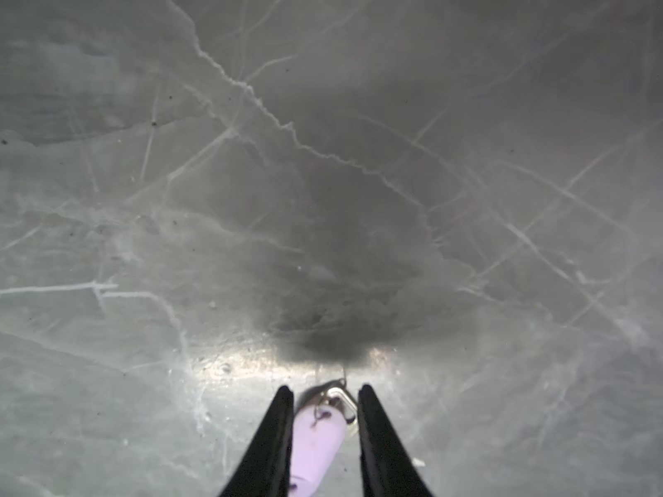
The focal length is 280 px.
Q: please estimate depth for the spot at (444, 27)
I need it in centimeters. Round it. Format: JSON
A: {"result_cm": 9}
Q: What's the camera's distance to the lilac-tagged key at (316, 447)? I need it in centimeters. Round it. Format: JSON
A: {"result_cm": 12}
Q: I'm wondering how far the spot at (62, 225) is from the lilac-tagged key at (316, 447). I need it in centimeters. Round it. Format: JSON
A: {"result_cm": 13}
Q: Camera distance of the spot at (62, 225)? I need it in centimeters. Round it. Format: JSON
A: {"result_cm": 10}
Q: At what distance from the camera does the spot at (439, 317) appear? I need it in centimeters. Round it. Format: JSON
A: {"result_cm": 11}
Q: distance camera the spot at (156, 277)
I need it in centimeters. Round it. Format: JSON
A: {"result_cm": 11}
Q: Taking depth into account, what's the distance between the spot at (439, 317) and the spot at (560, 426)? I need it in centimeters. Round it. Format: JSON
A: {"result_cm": 7}
